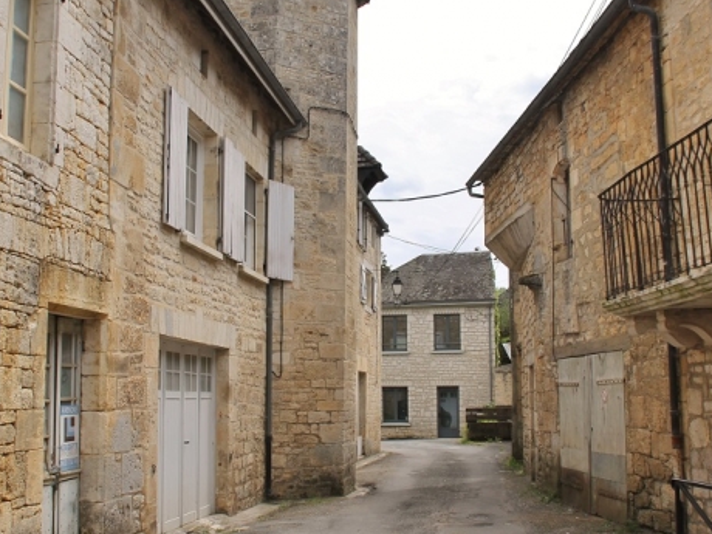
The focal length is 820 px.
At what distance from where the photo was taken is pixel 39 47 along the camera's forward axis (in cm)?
631

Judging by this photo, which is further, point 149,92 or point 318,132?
point 318,132

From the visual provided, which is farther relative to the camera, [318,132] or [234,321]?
[318,132]

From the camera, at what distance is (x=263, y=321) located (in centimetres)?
1214

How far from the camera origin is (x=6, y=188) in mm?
5644

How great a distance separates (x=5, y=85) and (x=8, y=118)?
26 centimetres

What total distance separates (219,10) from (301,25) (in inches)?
166

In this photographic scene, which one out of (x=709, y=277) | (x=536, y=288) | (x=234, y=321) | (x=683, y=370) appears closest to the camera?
(x=709, y=277)

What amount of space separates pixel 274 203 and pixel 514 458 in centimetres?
912

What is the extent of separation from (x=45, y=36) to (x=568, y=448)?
26.8 feet

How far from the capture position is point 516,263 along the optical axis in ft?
48.6

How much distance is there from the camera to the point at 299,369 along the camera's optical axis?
12.5 metres

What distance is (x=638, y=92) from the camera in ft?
28.2

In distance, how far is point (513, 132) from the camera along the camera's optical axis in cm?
1308

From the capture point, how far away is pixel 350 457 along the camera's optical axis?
1314 cm

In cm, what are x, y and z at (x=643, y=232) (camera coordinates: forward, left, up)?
(785, -277, 33)

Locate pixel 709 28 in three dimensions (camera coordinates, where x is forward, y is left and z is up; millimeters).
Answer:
(7167, -3096, 2082)

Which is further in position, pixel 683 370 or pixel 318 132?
pixel 318 132

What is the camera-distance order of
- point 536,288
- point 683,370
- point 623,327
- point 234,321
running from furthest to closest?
point 536,288 > point 234,321 > point 623,327 > point 683,370

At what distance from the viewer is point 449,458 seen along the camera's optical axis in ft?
66.7

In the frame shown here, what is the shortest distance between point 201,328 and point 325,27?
6473 millimetres

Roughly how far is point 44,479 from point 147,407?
154 centimetres

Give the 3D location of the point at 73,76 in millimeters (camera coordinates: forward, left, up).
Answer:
(6613, 2253, 1516)
